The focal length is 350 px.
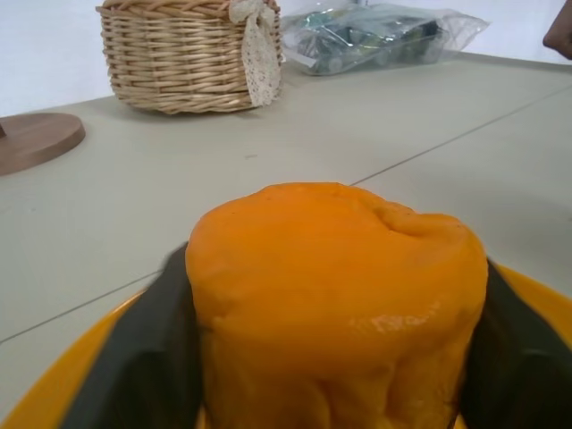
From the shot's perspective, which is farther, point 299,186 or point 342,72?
point 342,72

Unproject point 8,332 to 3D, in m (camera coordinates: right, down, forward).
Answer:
(-0.117, 0.049, 0.147)

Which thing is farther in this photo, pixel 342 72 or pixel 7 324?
pixel 342 72

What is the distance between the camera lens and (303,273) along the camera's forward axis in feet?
0.195

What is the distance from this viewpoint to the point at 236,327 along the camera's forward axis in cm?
5.8

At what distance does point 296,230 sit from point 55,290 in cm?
15.4

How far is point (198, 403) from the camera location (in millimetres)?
68

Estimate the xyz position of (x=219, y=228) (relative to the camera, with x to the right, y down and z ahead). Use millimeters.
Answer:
(-13, 3, 70)

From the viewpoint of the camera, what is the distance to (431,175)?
0.254 meters

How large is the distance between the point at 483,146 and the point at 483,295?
0.911ft

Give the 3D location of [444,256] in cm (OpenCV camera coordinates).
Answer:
(2.8, 0.7, 6.2)

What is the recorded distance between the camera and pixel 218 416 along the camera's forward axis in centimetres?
6.7

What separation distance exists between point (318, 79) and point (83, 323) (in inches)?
17.85

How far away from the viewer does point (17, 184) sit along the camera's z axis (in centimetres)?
26.8

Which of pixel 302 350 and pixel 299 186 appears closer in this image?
pixel 302 350

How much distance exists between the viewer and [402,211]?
7.6 cm

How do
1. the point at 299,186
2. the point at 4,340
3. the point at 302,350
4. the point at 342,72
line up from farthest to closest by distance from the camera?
the point at 342,72
the point at 4,340
the point at 299,186
the point at 302,350

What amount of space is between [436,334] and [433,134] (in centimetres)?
30.0

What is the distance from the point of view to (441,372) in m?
0.061

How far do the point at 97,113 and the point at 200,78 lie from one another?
0.145m

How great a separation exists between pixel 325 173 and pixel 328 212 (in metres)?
0.192

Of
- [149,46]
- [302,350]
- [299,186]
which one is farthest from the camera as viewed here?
[149,46]

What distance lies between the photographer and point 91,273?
0.580 feet
